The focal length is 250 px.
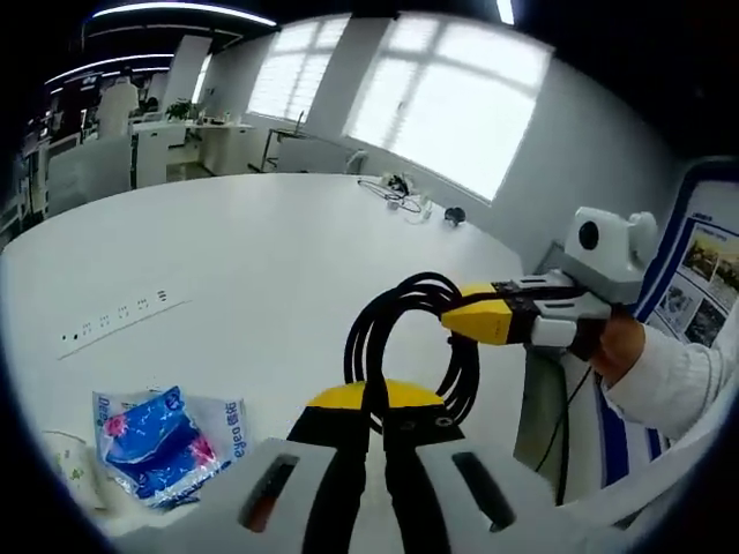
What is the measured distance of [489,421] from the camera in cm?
32.5

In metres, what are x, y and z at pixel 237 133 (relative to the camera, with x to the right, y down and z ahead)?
(-1.744, -1.774, 2.311)

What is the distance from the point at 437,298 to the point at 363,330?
0.055 metres

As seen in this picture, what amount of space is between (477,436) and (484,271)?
70.8 centimetres

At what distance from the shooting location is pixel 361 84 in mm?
2049

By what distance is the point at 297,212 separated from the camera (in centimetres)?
71.7

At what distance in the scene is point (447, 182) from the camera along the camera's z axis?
198.6 cm

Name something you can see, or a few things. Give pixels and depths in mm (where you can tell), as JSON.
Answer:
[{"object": "paper cup", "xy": [67, 464]}, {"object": "white power strip", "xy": [110, 323]}, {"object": "coiled black cable", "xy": [407, 335]}, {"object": "white table", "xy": [277, 254], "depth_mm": 505}]

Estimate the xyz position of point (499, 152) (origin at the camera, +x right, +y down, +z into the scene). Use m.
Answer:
(1.048, -1.036, 1.695)

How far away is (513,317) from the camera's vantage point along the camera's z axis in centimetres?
13.7

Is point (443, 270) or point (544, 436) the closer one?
point (443, 270)

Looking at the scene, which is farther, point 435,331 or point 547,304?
point 435,331

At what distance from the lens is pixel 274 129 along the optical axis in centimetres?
233.9

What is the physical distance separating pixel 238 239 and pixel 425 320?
45.6 centimetres

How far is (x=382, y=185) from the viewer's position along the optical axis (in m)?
1.503

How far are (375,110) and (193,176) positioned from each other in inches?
106.25

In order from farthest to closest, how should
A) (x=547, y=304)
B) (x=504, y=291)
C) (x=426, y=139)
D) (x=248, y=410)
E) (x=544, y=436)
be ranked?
(x=426, y=139)
(x=544, y=436)
(x=248, y=410)
(x=504, y=291)
(x=547, y=304)

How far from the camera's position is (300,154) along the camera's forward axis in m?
1.261
